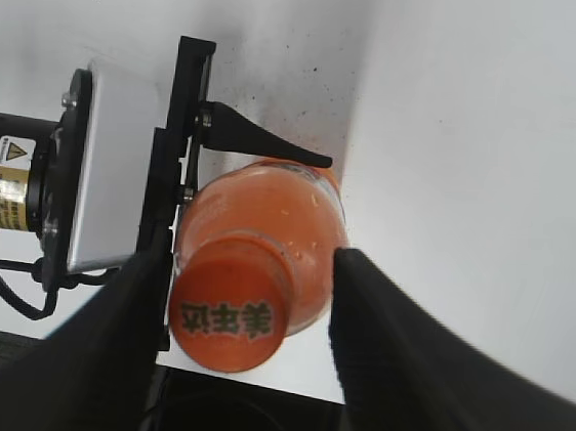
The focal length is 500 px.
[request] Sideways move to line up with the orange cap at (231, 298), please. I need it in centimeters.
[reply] 0.4 centimetres left.
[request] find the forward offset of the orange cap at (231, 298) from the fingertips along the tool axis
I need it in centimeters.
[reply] About 1.2 centimetres.
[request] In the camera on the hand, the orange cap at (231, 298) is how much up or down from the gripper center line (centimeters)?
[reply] 1.2 centimetres down.
